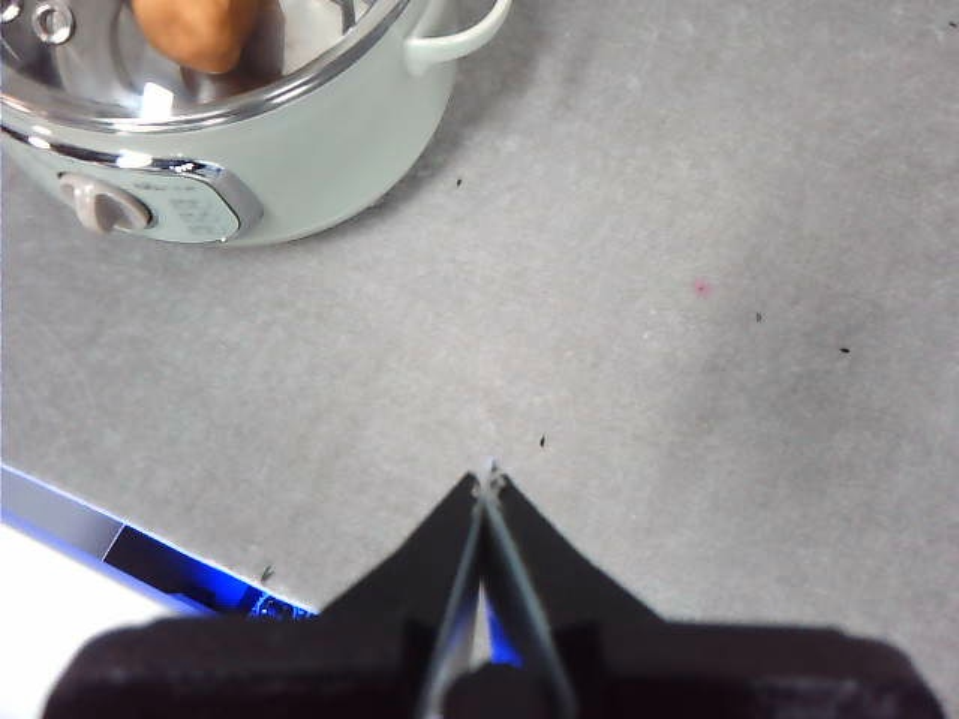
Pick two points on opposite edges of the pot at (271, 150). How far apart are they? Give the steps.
Actual size ≈ 12.2 cm
Edge pixels: (255, 30), (255, 243)
Apparent size = 243 − 30 = 213 px
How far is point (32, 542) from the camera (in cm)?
36.1
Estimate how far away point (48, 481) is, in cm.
36.6
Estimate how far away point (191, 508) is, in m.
0.37
